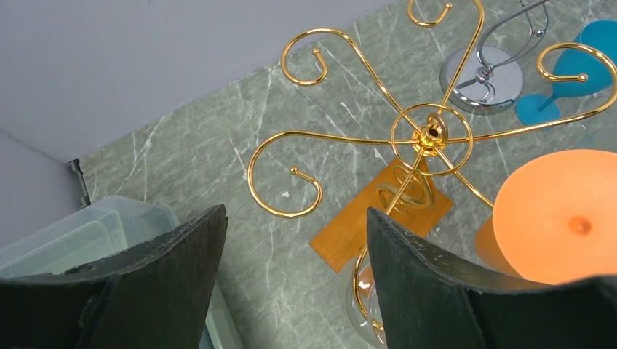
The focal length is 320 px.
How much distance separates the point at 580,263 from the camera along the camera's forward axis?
15.2 cm

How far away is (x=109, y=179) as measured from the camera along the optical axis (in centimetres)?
58.9

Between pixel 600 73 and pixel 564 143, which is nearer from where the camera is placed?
pixel 600 73

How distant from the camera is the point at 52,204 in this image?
537mm

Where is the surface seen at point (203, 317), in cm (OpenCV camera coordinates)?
(-3.9, 5.3, 11.7)

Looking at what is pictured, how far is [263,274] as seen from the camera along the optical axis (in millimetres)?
509

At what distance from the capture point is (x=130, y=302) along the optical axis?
0.228ft

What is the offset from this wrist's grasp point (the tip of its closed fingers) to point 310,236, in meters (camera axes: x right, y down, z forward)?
(0.011, 0.083, 0.375)

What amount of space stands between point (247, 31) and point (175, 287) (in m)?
0.564

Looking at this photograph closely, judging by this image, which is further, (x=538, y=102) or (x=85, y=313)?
(x=538, y=102)

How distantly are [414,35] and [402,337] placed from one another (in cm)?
67.6

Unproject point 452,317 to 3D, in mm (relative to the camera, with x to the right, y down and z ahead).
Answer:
(28, 28, 61)

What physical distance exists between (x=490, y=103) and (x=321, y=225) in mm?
378

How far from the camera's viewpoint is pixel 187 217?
55.1cm

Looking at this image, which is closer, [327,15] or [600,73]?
[600,73]

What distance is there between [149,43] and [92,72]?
101 mm

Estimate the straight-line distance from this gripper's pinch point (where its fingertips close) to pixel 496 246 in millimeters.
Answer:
113

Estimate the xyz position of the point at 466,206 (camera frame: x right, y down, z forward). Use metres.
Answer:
(0.265, 0.050, 0.520)

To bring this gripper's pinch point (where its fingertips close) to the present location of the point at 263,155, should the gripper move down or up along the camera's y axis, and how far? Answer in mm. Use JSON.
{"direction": "up", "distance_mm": 57}

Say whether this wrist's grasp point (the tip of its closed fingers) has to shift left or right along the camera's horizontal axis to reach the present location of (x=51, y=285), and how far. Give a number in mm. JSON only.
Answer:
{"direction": "left", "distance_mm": 35}

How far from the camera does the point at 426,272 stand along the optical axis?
0.245ft

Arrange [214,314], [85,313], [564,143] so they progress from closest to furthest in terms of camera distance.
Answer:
1. [85,313]
2. [214,314]
3. [564,143]

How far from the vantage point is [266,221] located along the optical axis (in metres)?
0.538

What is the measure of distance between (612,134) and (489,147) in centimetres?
21.2

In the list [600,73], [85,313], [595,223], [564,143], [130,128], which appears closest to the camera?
[85,313]

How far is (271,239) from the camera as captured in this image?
0.527 m

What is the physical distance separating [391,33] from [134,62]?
492 millimetres
